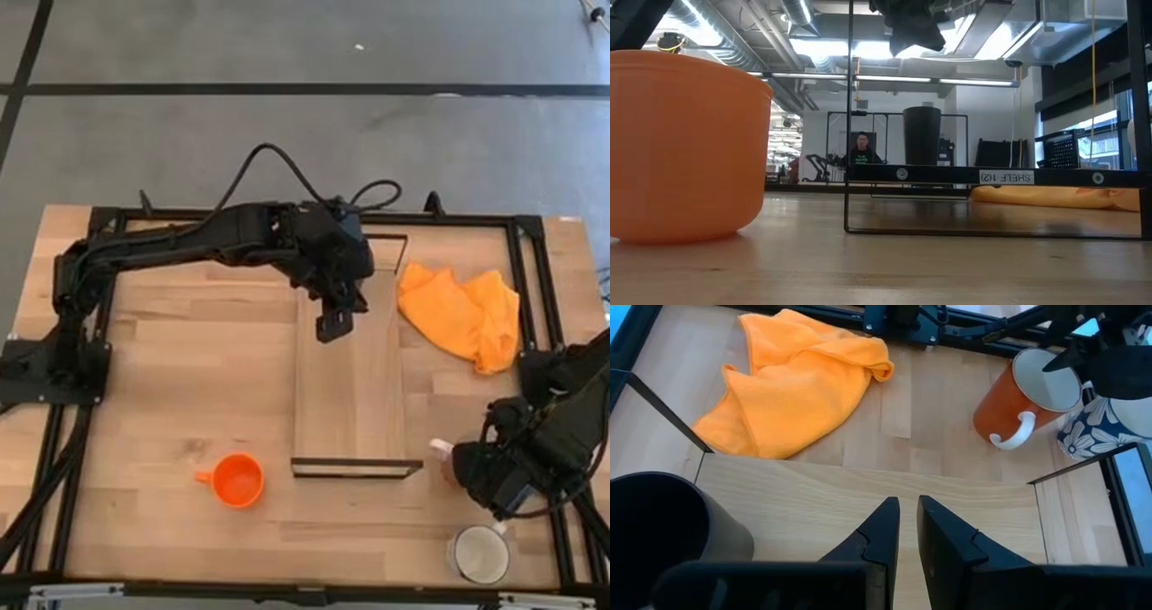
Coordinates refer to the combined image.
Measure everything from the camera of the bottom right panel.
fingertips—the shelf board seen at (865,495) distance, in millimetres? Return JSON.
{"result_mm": 209}

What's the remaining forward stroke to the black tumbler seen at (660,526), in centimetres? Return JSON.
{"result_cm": 7.4}

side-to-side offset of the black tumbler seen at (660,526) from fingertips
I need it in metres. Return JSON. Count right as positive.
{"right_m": -0.174}

